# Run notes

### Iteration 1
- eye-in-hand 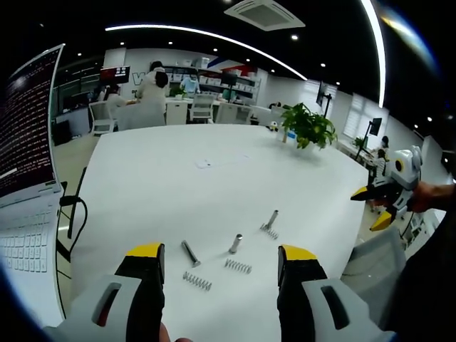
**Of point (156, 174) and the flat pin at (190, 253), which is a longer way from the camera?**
My answer is point (156, 174).

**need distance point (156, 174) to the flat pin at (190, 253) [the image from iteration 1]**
The distance is about 1.0 feet.

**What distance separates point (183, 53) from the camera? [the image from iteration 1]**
Point (183, 53) sits about 13.0 feet away.


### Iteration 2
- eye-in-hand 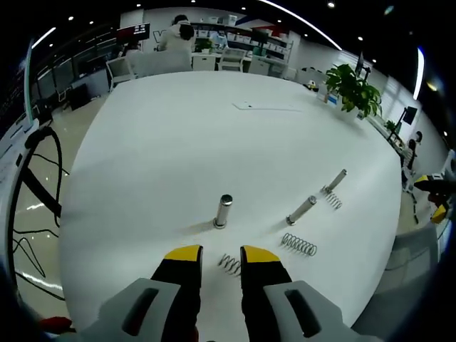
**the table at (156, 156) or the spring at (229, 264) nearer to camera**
The closer one is the spring.

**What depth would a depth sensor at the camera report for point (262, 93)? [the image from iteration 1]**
20.8 feet from the camera.

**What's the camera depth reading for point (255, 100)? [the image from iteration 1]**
Point (255, 100) sits about 20.1 feet away.

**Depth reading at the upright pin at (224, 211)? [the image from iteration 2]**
0.5 feet from the camera.

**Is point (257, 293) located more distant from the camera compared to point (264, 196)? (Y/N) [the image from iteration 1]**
N

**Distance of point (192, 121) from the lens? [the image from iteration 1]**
Depth: 9.4 feet.

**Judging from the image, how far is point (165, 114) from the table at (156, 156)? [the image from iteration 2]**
They're about 0.5 feet apart.

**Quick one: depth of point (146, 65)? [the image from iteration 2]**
About 2.3 feet from the camera.

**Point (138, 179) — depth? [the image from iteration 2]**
About 0.7 feet from the camera.

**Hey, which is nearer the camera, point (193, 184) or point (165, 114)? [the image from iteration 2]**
Pretty sure it's point (193, 184).

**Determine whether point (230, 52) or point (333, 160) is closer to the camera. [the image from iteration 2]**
Pretty sure it's point (333, 160).

